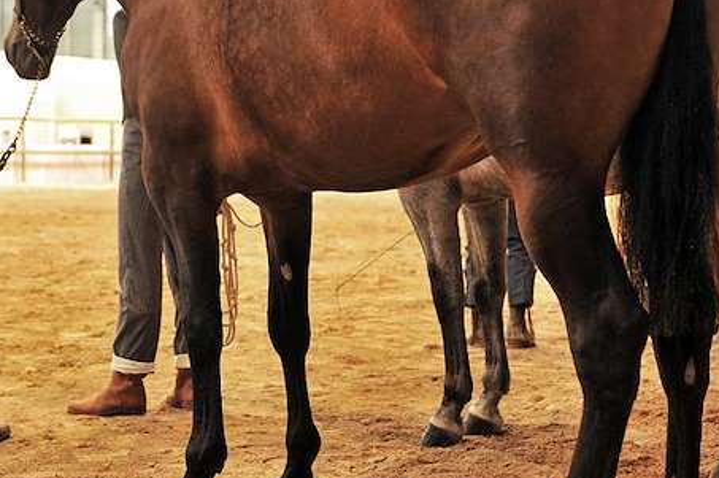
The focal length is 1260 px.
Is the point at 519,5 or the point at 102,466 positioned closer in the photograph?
the point at 519,5

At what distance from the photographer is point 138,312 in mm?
4636

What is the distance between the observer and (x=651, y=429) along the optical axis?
4271 millimetres

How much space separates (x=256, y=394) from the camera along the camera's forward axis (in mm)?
4991

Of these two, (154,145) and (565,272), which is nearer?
(565,272)

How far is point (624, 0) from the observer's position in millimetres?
2388

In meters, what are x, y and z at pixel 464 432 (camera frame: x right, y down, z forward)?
(0.36, 0.66, 4.32)

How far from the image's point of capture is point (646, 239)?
256 centimetres

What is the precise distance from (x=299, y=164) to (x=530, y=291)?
337cm

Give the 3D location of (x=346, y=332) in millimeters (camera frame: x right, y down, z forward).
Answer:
(-65, 471, 6404)

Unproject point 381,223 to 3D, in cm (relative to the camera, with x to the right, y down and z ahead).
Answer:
(21, -16, 1210)

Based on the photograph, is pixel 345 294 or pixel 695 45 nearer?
pixel 695 45

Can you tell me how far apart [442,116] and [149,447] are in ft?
6.37

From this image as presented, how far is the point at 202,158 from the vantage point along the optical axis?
3.17 metres

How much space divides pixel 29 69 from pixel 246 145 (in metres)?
1.22

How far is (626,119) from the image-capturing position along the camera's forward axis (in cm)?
247

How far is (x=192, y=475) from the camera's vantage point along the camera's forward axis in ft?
10.7

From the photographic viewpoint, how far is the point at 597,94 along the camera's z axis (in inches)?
94.6

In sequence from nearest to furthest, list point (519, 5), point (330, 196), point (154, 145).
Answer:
point (519, 5)
point (154, 145)
point (330, 196)

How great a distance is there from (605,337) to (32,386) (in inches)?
128

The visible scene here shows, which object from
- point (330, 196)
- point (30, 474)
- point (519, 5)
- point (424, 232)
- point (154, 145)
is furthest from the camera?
point (330, 196)

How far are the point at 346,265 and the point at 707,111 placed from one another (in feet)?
21.7

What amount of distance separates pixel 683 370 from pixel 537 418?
1.90 m
